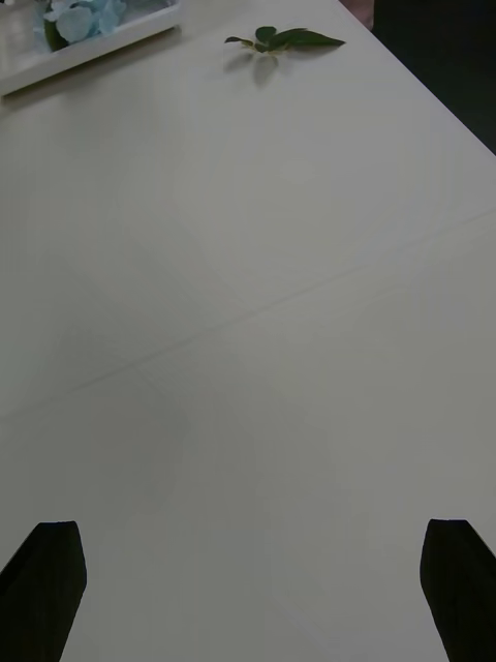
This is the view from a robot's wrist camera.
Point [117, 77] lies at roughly 60.1 centimeters from the camera.
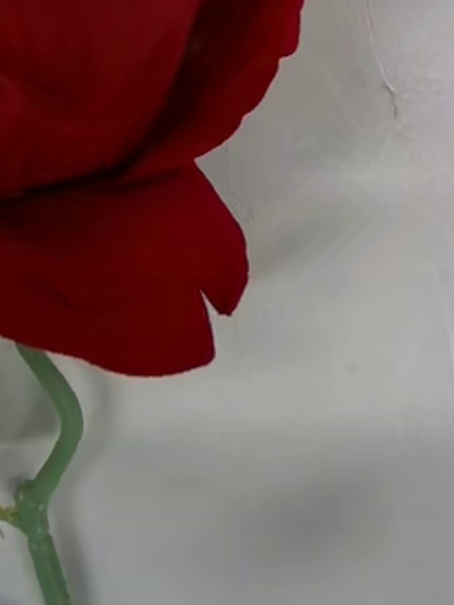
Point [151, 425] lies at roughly 15.1 centimeters from the camera.
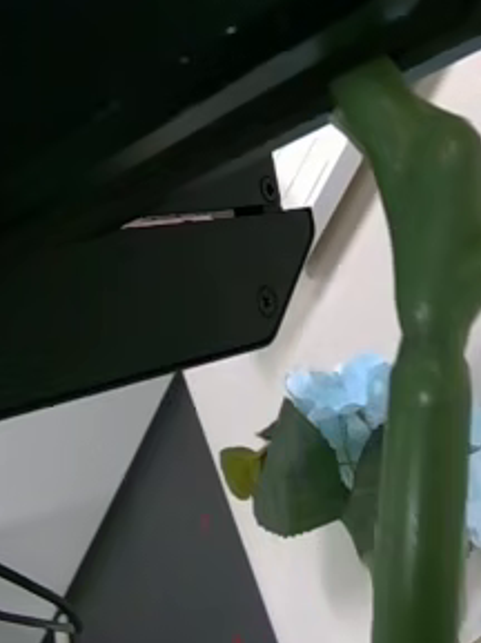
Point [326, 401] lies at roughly 54.5 centimeters from the camera.
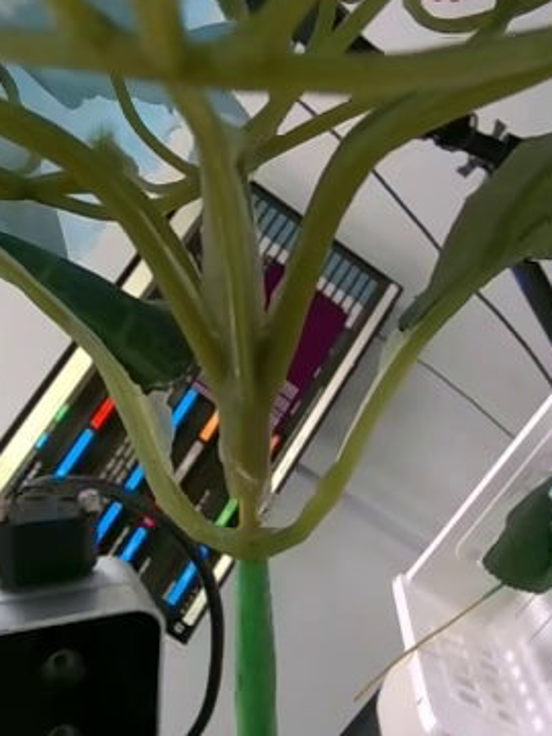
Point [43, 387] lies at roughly 196.0 centimeters from the camera.
